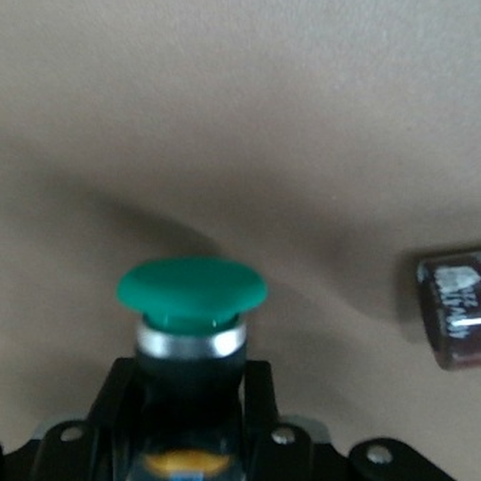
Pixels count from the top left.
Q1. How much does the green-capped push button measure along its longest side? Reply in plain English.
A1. I'd put the green-capped push button at 3.6 cm.

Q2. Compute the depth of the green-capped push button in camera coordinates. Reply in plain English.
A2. Roughly 13.4 cm from the viewpoint.

